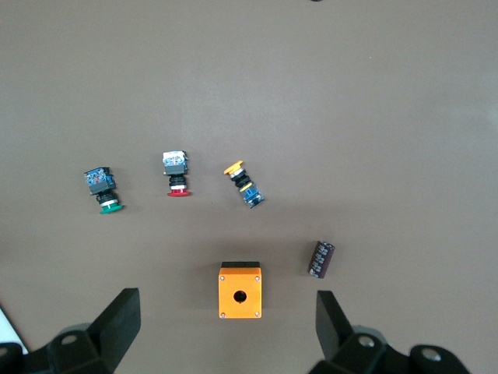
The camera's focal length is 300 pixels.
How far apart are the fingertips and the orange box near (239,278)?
353 mm
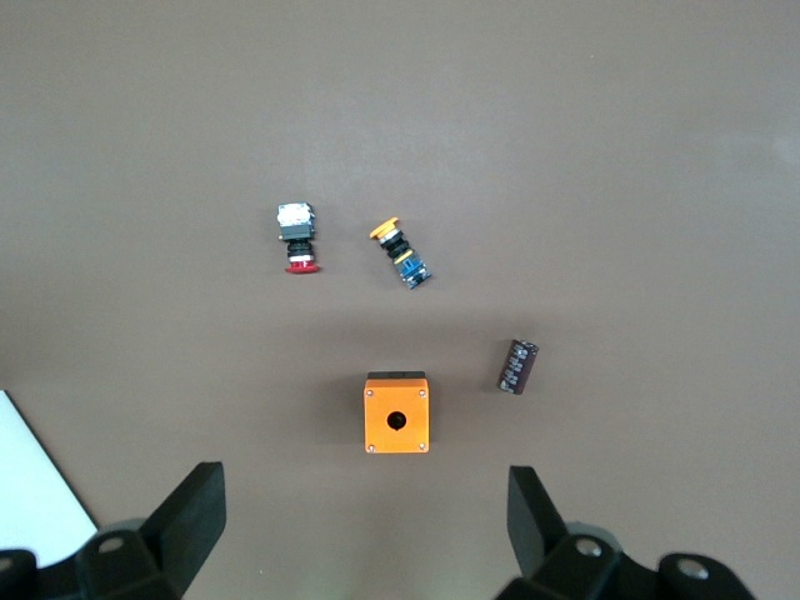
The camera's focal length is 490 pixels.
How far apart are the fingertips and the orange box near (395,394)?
382 mm
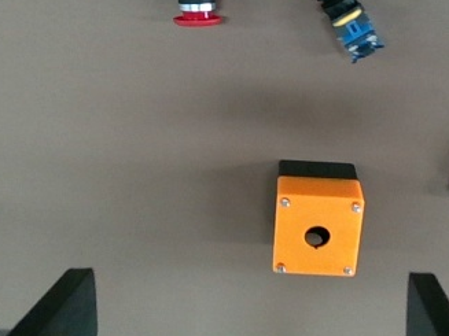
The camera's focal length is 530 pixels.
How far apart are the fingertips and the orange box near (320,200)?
277 mm
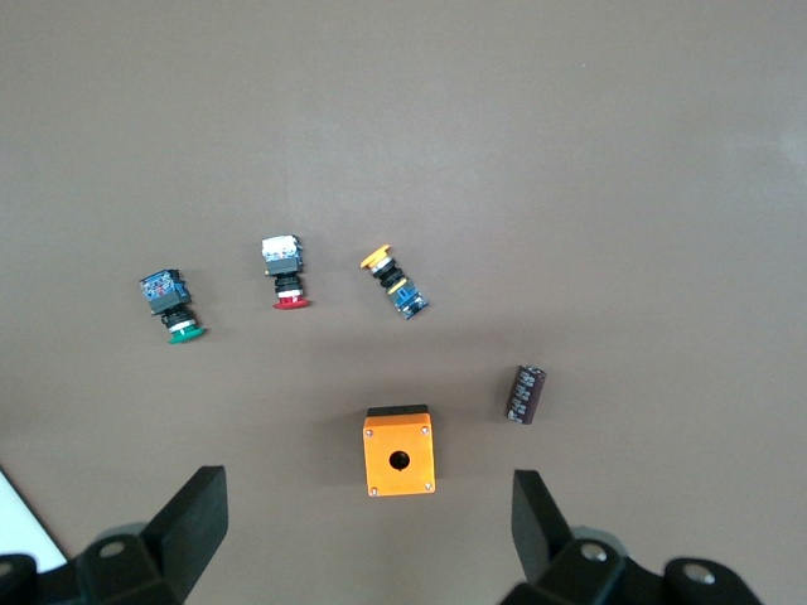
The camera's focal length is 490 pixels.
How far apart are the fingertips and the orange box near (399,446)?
363 mm
